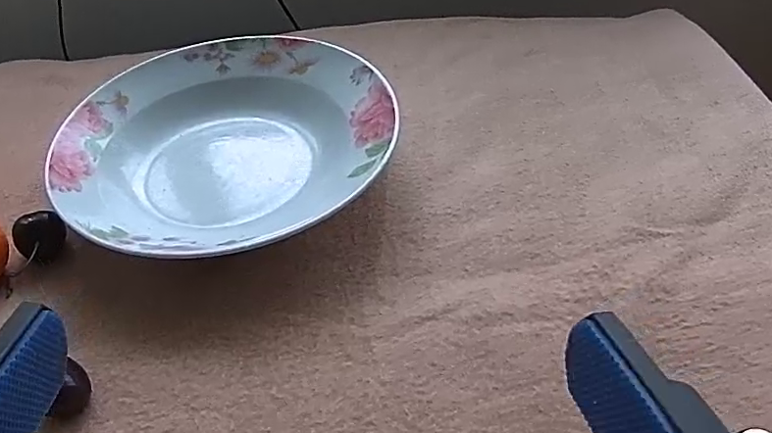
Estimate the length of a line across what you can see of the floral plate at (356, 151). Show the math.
Actual span ≈ 17.6 cm
Opposite edges: (43, 177), (400, 118)
Span in the image = sqrt((400 - 43)^2 + (177 - 118)^2) = 362 px
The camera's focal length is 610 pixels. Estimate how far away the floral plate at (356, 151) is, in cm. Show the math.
Depth = focal length * actual span / span in the image = 610 * 17.6 / 362 = 29.7 cm
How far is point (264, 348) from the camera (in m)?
0.222
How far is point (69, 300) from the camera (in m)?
0.252
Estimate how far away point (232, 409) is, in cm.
20.0
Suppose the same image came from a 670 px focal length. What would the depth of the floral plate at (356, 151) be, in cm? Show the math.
Depth = focal length * actual span / span in the image = 670 * 17.6 / 362 = 32.6 cm
